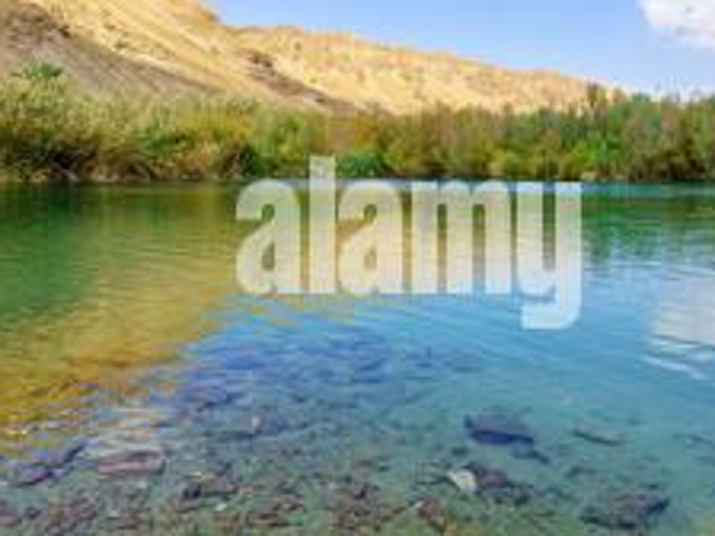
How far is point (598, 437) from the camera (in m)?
4.066
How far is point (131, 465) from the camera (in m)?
3.565
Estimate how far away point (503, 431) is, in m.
4.195
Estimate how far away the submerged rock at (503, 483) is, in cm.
348.2
